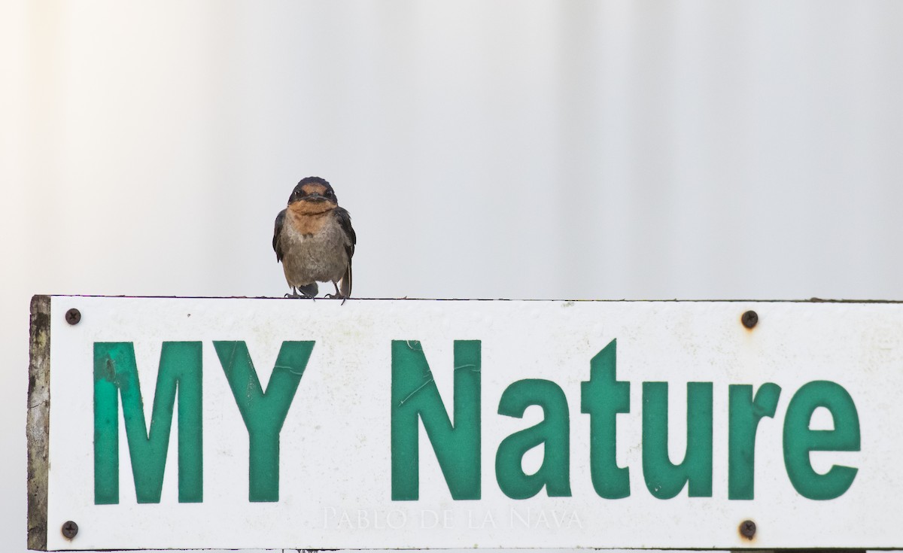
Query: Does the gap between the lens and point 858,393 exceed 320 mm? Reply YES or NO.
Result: YES
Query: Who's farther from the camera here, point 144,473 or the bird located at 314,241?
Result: the bird located at 314,241
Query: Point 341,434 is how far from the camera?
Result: roughly 685 mm
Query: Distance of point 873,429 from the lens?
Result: roughly 687 mm
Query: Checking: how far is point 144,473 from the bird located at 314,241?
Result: roughly 461 mm
